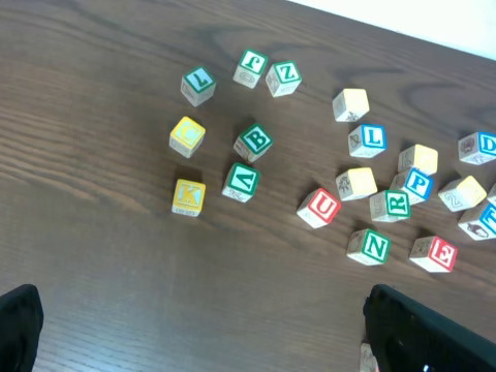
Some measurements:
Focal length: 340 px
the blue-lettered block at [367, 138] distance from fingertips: 37.2 centimetres.
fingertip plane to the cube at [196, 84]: 32.9 centimetres.
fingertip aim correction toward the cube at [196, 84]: Left 0.5 centimetres / up 0.7 centimetres.
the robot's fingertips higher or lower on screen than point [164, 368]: Higher.
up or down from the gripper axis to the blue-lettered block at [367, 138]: Down.
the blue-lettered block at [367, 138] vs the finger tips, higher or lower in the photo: Higher.
